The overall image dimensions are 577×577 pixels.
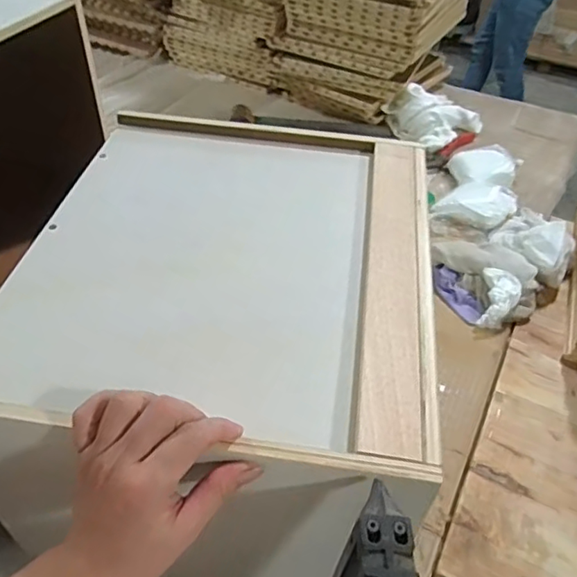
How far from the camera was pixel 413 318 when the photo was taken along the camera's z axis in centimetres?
42.1

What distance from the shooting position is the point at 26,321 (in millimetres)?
431

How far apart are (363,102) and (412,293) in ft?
2.603

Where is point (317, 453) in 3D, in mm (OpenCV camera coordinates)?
(18, 101, 342)

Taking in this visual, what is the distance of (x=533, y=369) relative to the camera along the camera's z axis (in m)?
0.728

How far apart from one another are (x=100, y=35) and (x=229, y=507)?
129.0cm

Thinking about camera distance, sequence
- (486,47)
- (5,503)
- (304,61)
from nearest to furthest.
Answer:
(5,503) → (304,61) → (486,47)

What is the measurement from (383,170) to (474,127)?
0.697 m

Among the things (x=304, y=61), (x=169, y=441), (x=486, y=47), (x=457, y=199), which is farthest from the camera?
(x=486, y=47)

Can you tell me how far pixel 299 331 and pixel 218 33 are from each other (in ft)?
3.385

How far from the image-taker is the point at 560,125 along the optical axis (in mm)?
1193

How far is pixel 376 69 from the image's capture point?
1.074m

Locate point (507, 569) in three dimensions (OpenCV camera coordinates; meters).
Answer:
(0.220, 0.283, 0.560)

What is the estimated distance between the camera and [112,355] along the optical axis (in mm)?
438

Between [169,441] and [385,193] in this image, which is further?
[385,193]

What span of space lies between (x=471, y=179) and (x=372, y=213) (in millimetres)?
555

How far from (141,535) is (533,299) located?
0.665 m

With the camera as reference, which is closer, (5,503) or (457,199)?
(5,503)

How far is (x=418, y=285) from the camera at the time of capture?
0.445m

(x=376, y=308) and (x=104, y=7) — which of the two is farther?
(x=104, y=7)

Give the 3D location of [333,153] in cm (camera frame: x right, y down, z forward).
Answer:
(4.9, -14.7, 60.5)

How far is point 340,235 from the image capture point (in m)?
0.510

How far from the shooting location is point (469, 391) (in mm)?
714
